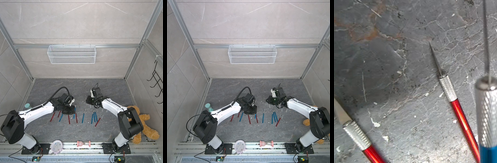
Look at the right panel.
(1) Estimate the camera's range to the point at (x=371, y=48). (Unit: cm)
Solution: ~16.1 centimetres
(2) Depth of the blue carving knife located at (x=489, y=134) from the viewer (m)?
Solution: ~0.064 metres
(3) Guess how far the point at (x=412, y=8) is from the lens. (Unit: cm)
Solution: ~16.2 centimetres
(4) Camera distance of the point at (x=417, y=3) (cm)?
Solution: ~16.1 centimetres
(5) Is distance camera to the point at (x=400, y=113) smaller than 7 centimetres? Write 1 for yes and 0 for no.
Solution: 0
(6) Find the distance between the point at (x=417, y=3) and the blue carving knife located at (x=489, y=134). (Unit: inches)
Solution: ~4.8 inches
